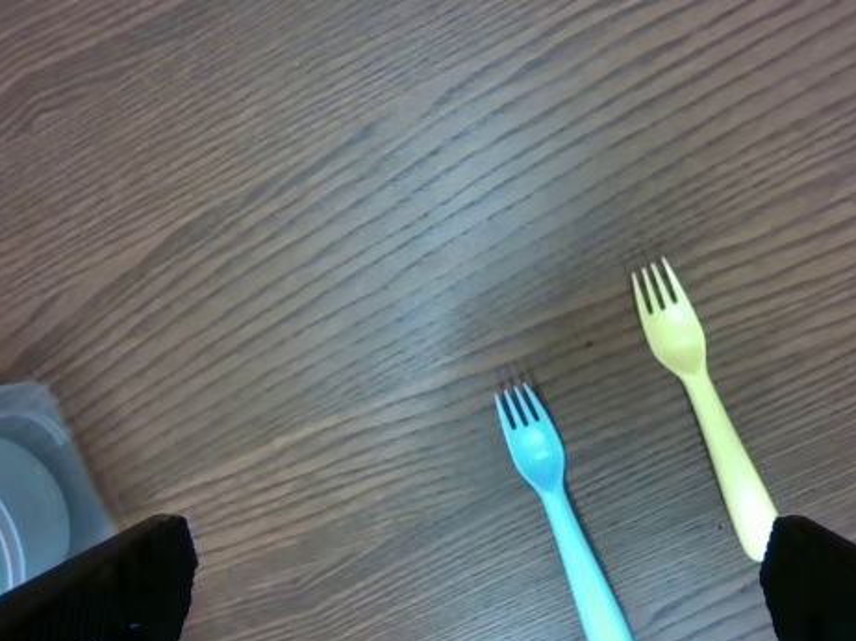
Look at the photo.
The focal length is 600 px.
Q: How far off is the fork seen at column 530, row 432 from the hand's fingertips?
A: 20.3 centimeters
